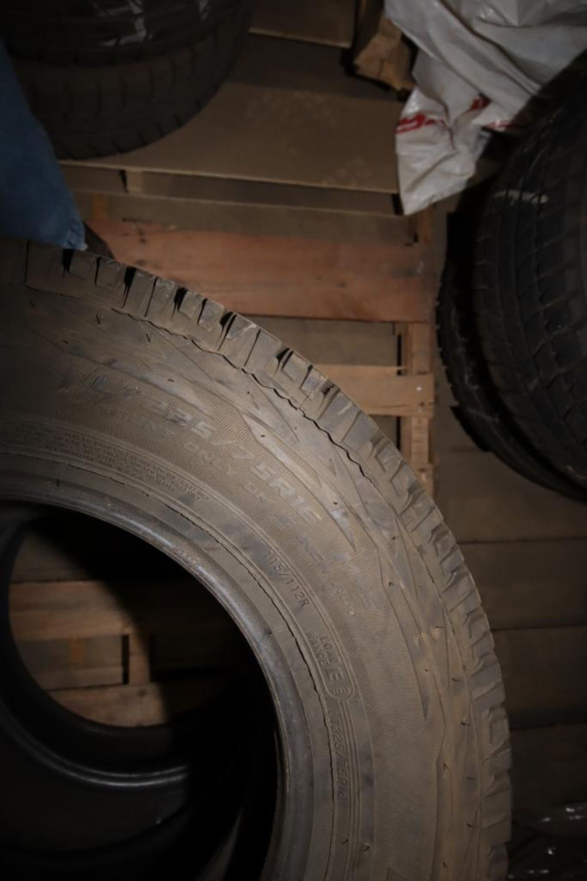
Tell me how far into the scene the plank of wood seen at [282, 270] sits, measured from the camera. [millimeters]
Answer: Estimated at 958 mm.
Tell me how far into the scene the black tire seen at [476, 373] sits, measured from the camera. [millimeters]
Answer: Estimated at 952 mm.
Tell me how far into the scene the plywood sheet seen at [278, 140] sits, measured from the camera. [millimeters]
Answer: Estimated at 967 mm.
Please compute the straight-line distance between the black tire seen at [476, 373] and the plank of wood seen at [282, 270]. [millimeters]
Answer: Looks like 324 mm.
